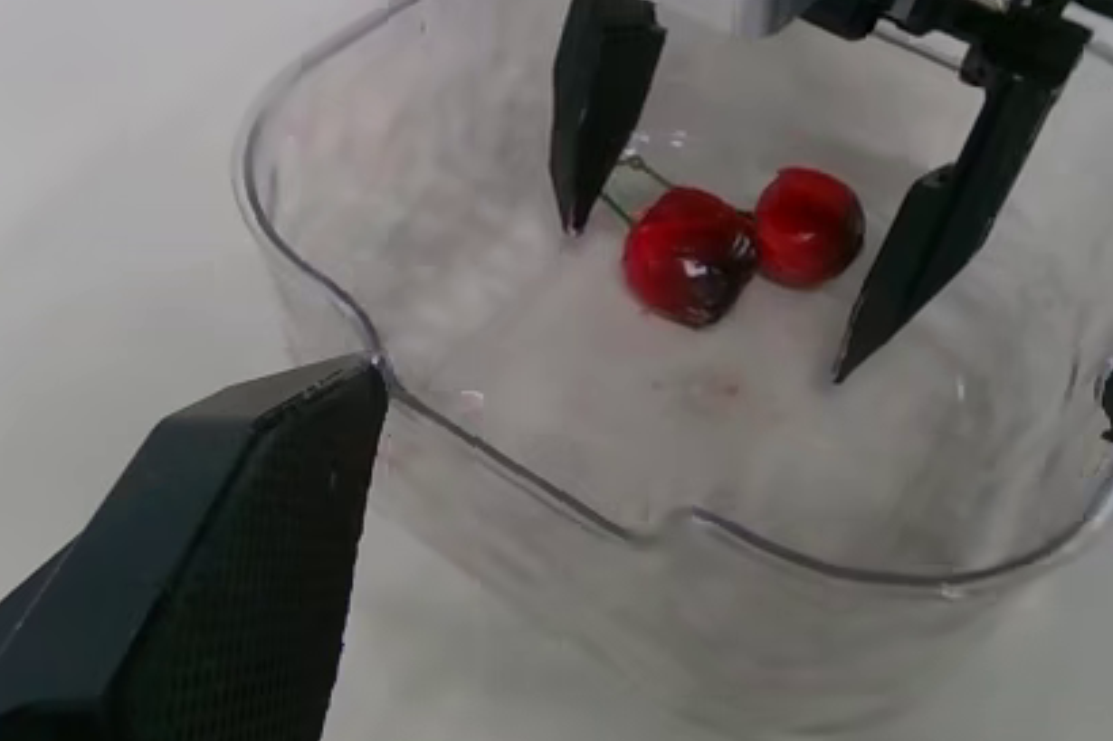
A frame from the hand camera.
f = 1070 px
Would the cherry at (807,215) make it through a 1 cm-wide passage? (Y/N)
N
